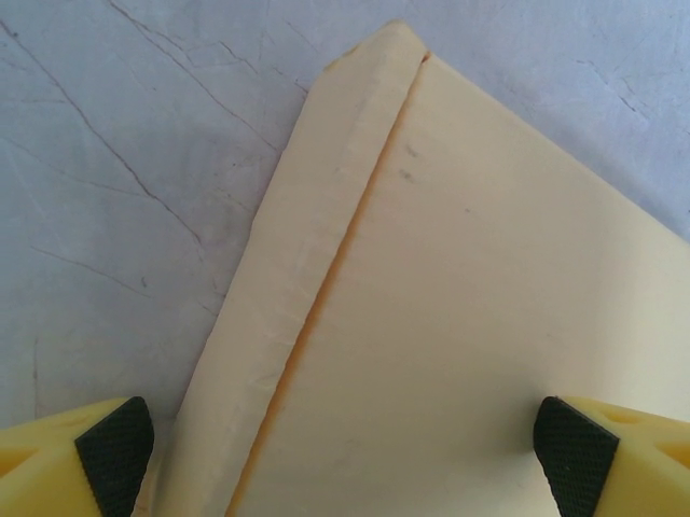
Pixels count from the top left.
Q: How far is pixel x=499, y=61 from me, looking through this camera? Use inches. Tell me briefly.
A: Looks like 4.6 in.
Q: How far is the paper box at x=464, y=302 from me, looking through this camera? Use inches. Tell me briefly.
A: Looks like 3.2 in.
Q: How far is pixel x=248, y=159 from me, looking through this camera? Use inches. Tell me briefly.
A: Looks like 3.8 in.
